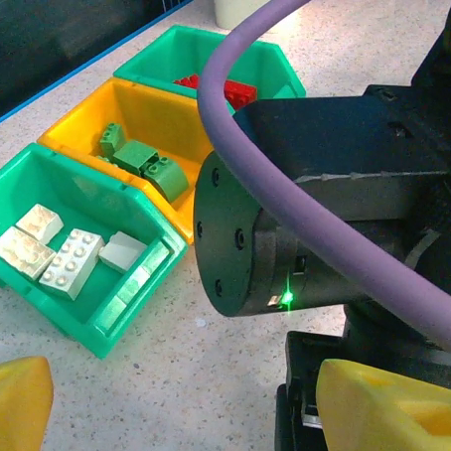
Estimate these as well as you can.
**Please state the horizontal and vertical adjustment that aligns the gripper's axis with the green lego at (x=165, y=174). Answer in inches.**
Left by 0.8 inches; down by 1.9 inches

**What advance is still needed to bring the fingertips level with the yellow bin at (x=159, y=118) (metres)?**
0.363 metres

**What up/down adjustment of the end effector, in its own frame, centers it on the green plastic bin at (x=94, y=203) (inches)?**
Down by 2.6 inches

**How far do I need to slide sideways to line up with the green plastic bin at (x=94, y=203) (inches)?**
Left by 3.4 inches

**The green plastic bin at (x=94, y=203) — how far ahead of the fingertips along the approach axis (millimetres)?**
277 millimetres

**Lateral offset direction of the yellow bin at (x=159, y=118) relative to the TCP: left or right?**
Left

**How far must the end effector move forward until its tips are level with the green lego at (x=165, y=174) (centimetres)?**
31.2 centimetres

